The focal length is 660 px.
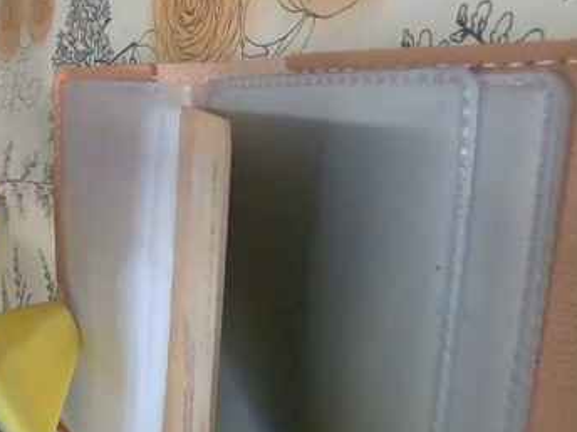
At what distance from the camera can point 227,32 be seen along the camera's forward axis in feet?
0.412

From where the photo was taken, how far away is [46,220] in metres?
0.206

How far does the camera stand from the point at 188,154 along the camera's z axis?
120 mm

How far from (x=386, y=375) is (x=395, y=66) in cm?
4.1

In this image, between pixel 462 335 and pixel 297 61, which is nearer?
pixel 462 335

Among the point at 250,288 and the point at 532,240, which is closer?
the point at 532,240

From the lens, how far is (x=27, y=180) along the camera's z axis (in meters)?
0.222

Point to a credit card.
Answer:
[195,287]

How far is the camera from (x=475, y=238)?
7.9 centimetres

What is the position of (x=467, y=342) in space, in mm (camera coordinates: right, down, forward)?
(21, 15, 80)

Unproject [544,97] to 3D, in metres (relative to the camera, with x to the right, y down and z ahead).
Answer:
(0.026, -0.012, 0.073)

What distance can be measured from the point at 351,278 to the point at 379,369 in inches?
0.51

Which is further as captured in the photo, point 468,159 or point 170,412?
point 170,412

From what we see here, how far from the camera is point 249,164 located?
113 millimetres

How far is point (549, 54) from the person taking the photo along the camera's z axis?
0.242ft

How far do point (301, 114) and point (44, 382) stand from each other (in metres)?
0.098

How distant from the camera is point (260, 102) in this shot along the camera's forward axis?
0.111m

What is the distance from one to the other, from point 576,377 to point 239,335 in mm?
58
